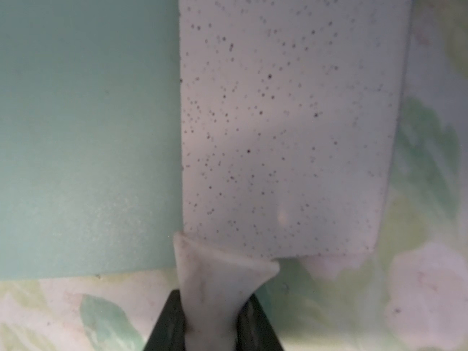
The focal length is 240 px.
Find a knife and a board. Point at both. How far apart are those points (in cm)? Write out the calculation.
Knife: at (287, 104), depth ≈ 7.9 cm
Board: at (5, 104), depth ≈ 8.3 cm
Offset across the image ≈ 9.5 cm
Depth offset = 8.3 - 7.9 = 0.4 cm
Total distance = sqrt(offset across the image^2 + depth offset^2) = sqrt(9.5^2 + 0.4^2) = 9.5 cm
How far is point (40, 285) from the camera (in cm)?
10.0
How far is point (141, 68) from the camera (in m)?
0.080
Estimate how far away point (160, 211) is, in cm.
8.9
